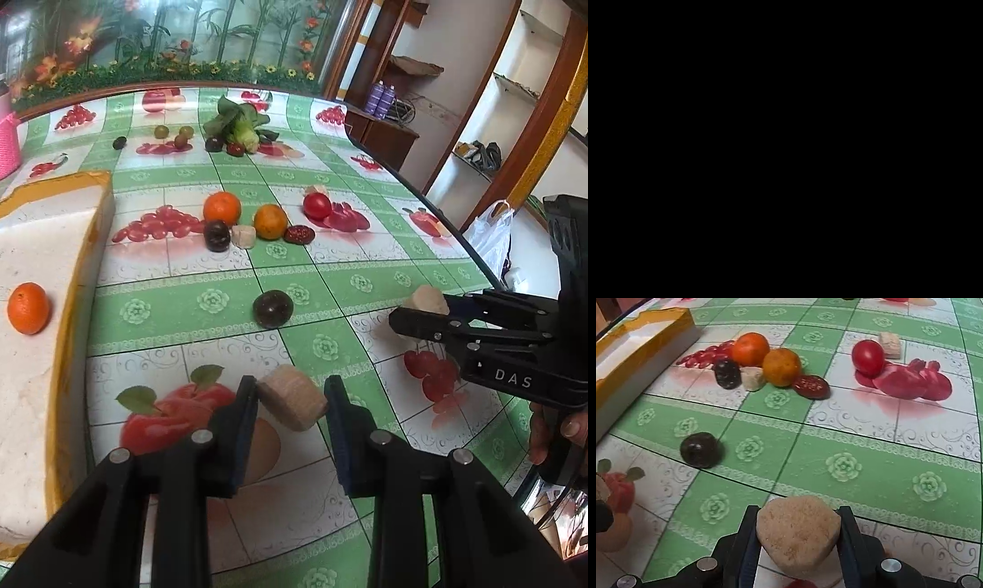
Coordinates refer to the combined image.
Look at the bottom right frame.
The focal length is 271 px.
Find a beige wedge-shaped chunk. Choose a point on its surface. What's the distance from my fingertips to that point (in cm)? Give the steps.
Where the fingertips would meet: pixel (797, 517), depth ≈ 12.9 cm
Beige wedge-shaped chunk: pixel (798, 534), depth ≈ 9.3 cm
Ahead = object depth - fingertip depth = 9.3 - 12.9 = -3.6 cm
Right of the fingertips ≈ 0.0 cm
Down from the fingertips ≈ -0.4 cm
Distance = √(ahead² + right² + down²) = √((-3.6)² + 0.0² + (-0.4)²) = 3.6 cm
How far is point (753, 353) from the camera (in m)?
0.231
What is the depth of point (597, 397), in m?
0.200
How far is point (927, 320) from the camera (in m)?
0.274
